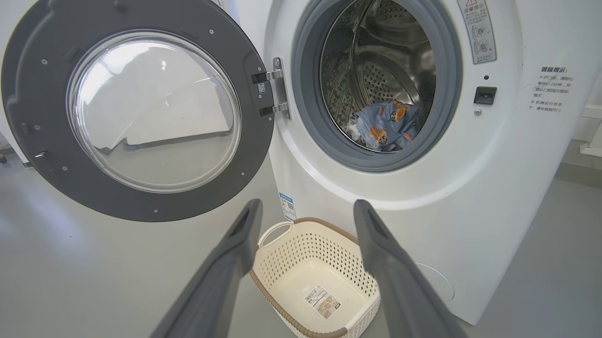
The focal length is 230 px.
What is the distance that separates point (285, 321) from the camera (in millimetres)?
456

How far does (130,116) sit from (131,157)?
68 millimetres

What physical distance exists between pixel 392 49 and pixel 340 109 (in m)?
0.216

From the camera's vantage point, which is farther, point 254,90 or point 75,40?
point 254,90

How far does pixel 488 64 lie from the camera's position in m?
0.254

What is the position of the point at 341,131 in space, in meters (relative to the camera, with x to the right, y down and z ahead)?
(0.102, -0.083, 0.545)

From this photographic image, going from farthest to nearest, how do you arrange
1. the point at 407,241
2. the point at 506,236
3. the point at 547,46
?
the point at 407,241, the point at 506,236, the point at 547,46

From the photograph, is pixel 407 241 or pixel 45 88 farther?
pixel 407 241

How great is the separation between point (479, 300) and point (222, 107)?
0.572m

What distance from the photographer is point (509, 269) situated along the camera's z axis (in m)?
0.328

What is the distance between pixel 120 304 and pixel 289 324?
49.9 cm

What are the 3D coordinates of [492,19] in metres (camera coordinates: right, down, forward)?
(0.207, -0.157, 0.234)

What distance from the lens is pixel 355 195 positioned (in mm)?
508

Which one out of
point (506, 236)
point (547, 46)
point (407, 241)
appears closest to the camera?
point (547, 46)

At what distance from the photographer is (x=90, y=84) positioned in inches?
13.16

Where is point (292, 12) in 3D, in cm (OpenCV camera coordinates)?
(-1.0, -27.7, 41.0)

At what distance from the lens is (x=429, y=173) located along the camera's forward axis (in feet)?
1.195

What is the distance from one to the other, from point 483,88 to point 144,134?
496mm

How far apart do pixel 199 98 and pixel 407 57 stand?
519 mm

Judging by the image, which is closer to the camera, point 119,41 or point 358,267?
point 119,41

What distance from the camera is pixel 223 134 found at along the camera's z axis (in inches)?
18.46

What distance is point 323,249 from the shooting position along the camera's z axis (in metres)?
0.602

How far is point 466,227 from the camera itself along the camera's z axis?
1.107 ft
